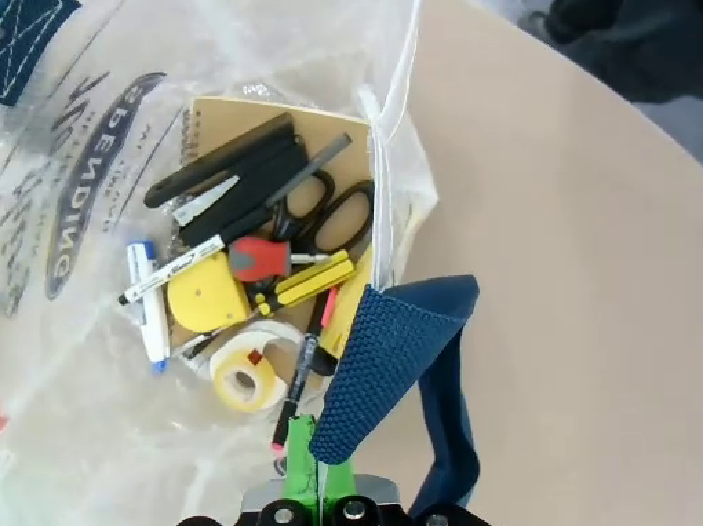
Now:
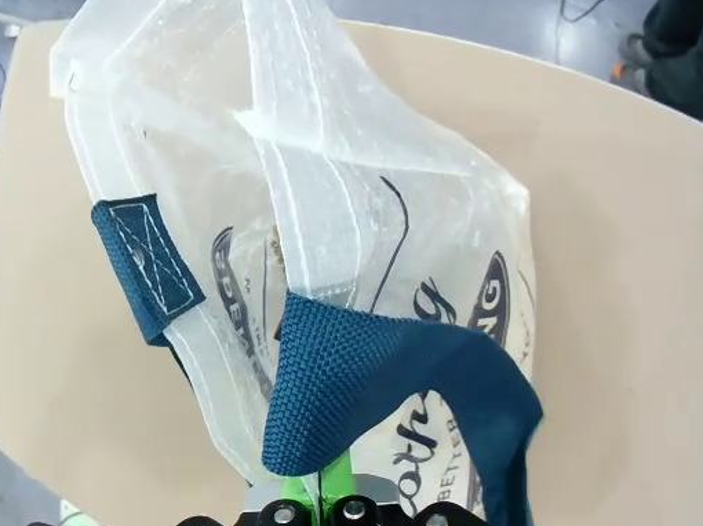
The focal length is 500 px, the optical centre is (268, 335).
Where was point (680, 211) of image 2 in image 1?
[549, 139]
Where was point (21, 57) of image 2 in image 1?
out of view
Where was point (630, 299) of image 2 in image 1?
[488, 207]
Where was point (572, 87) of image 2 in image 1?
[466, 13]
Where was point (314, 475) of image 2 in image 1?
[176, 201]
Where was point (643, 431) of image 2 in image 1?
[488, 335]
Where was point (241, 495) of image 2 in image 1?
[82, 365]
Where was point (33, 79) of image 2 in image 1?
out of view
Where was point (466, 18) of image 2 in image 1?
out of view
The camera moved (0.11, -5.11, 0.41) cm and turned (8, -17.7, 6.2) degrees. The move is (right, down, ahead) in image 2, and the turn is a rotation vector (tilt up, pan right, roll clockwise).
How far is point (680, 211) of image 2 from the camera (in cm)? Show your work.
Same point in image 1: (549, 139)
Lens distortion: too large to triangulate
Depth ≈ 27.0 cm
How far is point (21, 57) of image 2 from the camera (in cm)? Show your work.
Same point in image 1: out of view, so can't triangulate
Depth ≈ 50.9 cm
